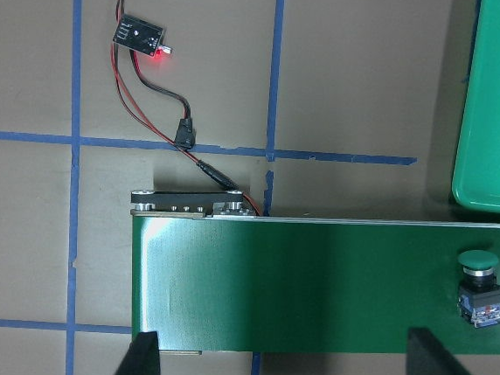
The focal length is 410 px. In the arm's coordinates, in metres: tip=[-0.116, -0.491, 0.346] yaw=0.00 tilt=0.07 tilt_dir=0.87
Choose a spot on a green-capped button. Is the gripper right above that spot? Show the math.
Green-capped button: at (474, 259)
Spot straight below the gripper: (251, 230)
Gap right in the image ≈ 0.241 m
Gap up in the image ≈ -0.037 m
Image right, in the arm's axes = (cos(yaw), sin(yaw)) = (cos(0.00), sin(0.00)) = (1.000, 0.000)
Image up, in the arm's axes = (-sin(yaw), cos(yaw)) = (0.000, 1.000)
Move = gap right × image right + gap up × image up = 0.241 × (1.000, 0.000) + (-0.037) × (0.000, 1.000) = (0.241, -0.037) m
New position = tip + move = (-0.116, -0.491) + (0.241, -0.037) = (0.125, -0.528) m
Distance to move = √(0.241² + (-0.037)²) = 0.244 m
Lined up (within 0.02 m)? 0.244 ≥ 0.02, so no
